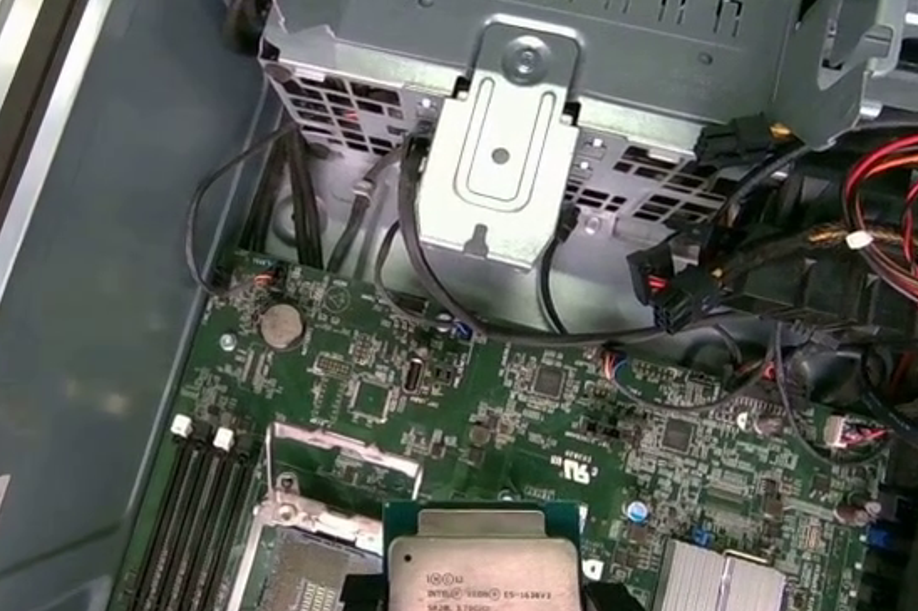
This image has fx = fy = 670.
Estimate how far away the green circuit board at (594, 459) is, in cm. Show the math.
True size ≈ 26.6 cm
Edges: (217, 301), (858, 570)
Size in pixels = √((858 − 217)² + (570 − 301)²) = 695 px
Distance from the camera = focal length × true size ÷ size in pixels = 670 × 26.6 ÷ 695 = 25.6 cm
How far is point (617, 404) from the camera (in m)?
0.257
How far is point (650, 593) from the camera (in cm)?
24.6
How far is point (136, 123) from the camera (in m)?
0.184
